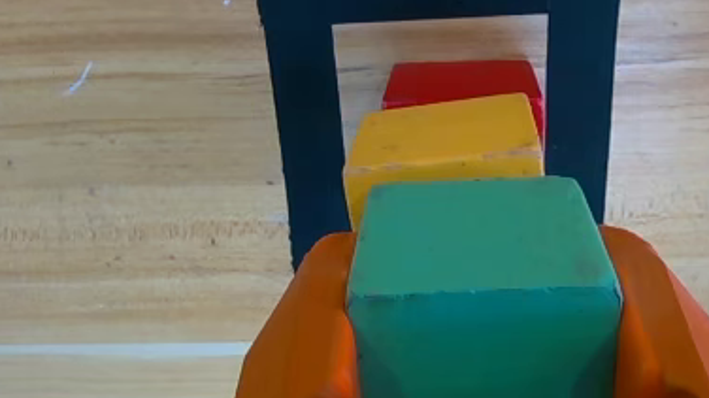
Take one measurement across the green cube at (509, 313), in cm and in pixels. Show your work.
Real size ≈ 3.9 cm
Edges: (352, 322), (621, 308)
Apparent size = sqrt((621 - 352)^2 + (322 - 308)^2) = 269 px
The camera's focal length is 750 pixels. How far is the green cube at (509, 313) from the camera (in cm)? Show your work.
Depth = focal length * real size / apparent size = 750 * 3.9 / 269 = 10.9 cm
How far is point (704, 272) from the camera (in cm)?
24.6
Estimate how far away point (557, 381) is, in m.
0.11
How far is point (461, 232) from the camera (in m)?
0.12
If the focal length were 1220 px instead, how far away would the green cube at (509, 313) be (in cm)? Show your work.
Depth = focal length * real size / apparent size = 1220 * 3.9 / 269 = 17.7 cm
